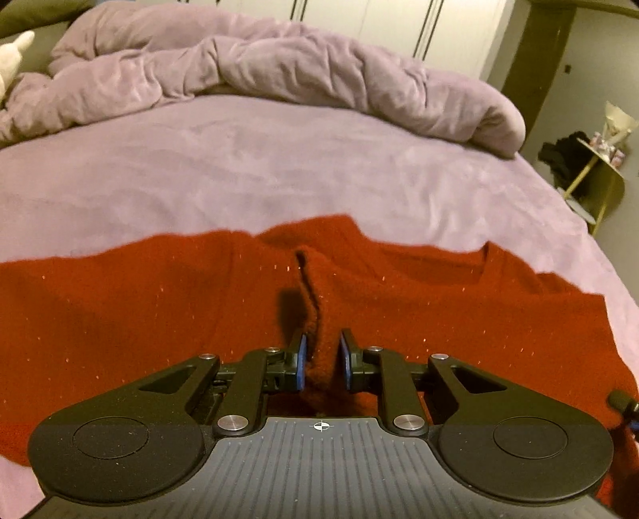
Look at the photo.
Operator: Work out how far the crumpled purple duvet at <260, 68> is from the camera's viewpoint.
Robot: about 562 millimetres
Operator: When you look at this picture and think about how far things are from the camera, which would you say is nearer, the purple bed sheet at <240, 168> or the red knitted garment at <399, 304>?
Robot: the red knitted garment
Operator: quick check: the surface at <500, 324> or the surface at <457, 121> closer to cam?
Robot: the surface at <500, 324>
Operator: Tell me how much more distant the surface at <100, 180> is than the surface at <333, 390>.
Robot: about 152 millimetres
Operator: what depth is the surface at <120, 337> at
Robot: about 153 millimetres
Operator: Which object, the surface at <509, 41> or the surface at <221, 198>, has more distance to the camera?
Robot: the surface at <509, 41>
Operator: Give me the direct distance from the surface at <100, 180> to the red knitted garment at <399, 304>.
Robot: about 358 millimetres
